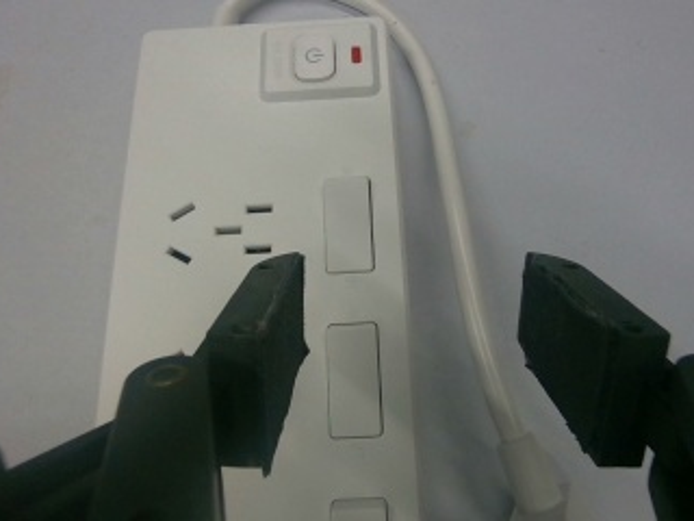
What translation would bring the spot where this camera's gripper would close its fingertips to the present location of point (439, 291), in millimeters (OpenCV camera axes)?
(16, 4, 44)

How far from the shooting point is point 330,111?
5.89 inches

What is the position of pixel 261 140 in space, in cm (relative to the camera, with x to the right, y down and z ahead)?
(-2.7, -3.8, 14.9)

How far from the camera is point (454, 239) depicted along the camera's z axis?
14.0 centimetres

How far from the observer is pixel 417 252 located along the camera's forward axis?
160 mm

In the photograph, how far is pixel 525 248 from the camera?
6.18 inches

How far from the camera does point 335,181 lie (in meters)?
0.142

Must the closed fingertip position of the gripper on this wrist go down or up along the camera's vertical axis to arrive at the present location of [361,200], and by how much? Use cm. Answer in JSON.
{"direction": "up", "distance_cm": 2.4}

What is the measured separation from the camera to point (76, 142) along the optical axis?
18.3cm

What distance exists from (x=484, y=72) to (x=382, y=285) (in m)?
0.101

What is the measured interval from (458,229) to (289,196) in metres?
0.052

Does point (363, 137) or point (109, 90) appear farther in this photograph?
point (109, 90)

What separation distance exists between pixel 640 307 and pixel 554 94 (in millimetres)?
83

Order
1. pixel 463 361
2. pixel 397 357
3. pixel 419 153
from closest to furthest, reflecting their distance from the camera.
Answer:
pixel 397 357
pixel 463 361
pixel 419 153

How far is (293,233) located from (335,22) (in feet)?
0.250

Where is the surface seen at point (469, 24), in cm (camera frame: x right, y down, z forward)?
(4.9, -9.4, 18.5)

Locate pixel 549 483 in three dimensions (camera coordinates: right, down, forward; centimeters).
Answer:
(5.1, 5.5, 11.5)

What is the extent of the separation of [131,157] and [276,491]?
4.29 inches

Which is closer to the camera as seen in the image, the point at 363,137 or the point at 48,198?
the point at 363,137

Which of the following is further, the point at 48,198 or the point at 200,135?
the point at 48,198

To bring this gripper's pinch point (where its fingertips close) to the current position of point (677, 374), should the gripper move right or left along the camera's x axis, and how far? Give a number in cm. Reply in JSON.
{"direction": "right", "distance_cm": 3.2}

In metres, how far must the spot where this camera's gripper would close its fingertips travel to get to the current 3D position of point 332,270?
0.029

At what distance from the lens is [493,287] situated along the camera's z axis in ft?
0.506

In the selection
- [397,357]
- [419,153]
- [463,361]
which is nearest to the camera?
[397,357]

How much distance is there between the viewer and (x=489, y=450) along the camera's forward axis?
5.53 inches

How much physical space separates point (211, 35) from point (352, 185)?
0.076 meters

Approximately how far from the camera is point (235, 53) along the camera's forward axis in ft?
0.524
